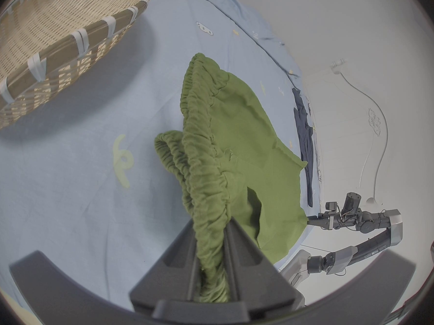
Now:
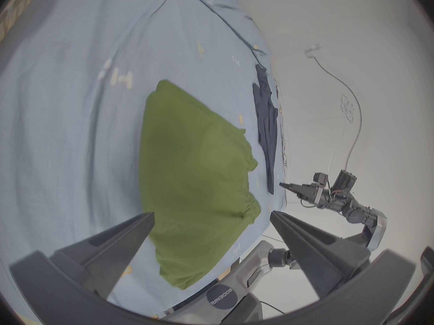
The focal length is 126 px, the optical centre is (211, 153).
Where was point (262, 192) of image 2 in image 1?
[304, 204]
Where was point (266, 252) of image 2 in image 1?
[305, 259]
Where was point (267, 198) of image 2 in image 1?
[307, 210]
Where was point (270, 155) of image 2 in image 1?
[309, 172]
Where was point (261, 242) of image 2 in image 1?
[300, 251]
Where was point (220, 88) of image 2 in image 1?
[277, 120]
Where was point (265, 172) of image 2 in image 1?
[306, 188]
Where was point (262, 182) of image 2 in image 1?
[304, 195]
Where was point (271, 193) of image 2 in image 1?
[311, 205]
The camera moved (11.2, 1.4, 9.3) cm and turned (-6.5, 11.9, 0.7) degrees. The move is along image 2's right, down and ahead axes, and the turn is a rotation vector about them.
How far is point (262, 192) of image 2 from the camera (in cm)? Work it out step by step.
Match in image 1: (304, 204)
Lens distortion: too large to triangulate
Depth by eye ~ 48.0 cm
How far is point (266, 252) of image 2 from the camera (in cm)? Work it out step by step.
Match in image 1: (305, 259)
Lens distortion: too large to triangulate
Depth by eye ~ 41.7 cm
